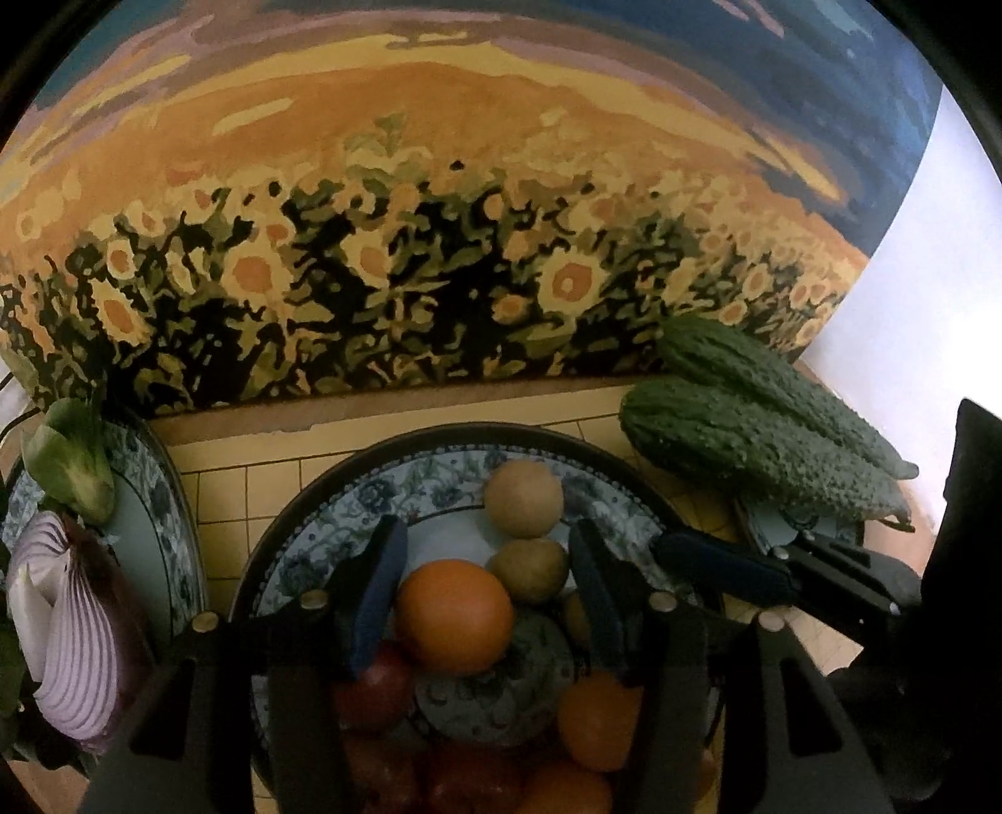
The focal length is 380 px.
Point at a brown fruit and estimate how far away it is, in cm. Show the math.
Position in the image: (523, 496)
Edges: (483, 498), (562, 498)
Size in the image = 562 - 483 = 79 px
True size ≈ 2.5 cm
Distance = focal length · true size / size in the image = 380 · 2.5 / 79 = 12.0 cm
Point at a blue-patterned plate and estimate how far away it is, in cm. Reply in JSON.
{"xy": [426, 476], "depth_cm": 13.2}
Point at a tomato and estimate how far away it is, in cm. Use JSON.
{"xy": [374, 702], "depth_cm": 7.8}
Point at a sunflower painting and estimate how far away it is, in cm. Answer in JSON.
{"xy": [290, 199], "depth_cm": 8.4}
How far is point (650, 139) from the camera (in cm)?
8.6
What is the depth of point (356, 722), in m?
0.075
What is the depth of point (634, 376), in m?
0.192
